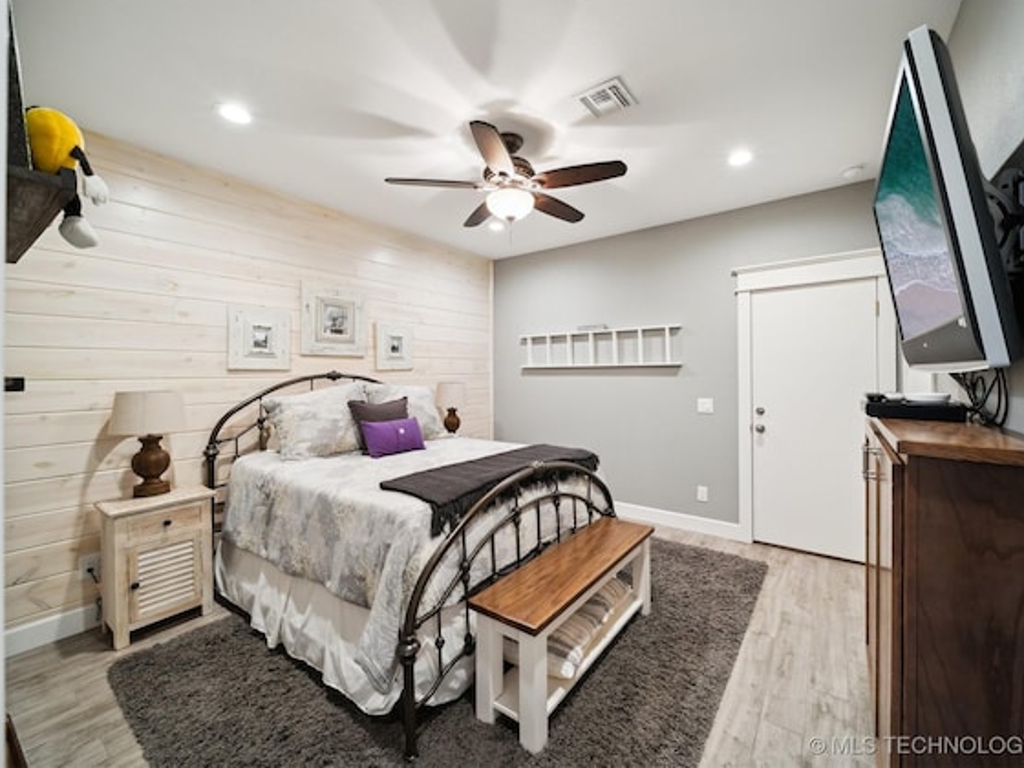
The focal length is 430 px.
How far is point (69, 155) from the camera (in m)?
0.746
